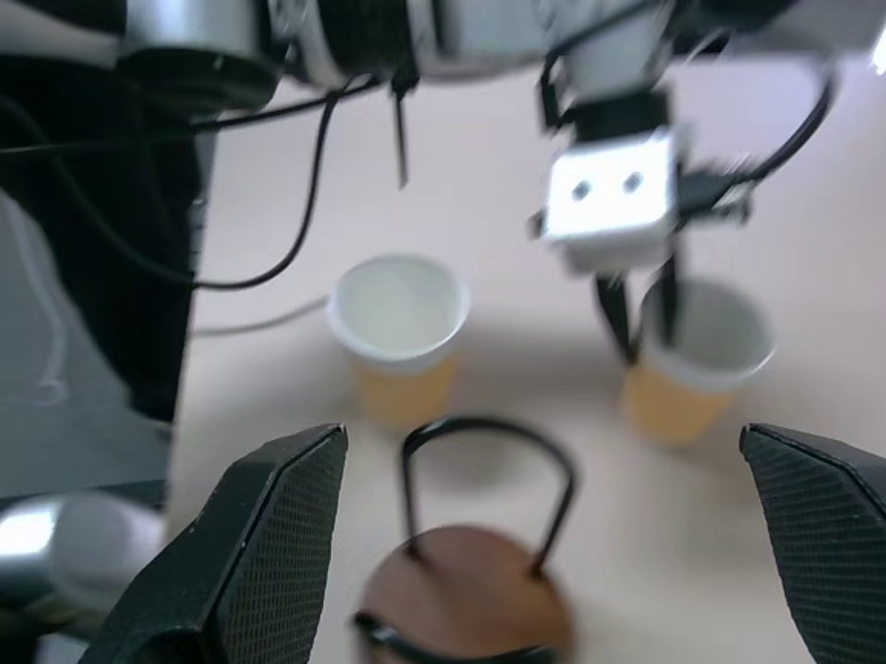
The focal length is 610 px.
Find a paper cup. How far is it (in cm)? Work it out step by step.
Position in the image: (400, 307)
Endpoints: (373, 417), (410, 256)
Apparent size = √((410 - 373)² + (417 - 256)²) = 165 px
Real size ≈ 9.8 cm
Distance = focal length · real size / apparent size = 610 · 9.8 / 165 = 36.2 cm
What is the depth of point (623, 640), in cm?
29.7
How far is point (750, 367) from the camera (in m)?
0.31
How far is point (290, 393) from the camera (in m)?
0.38
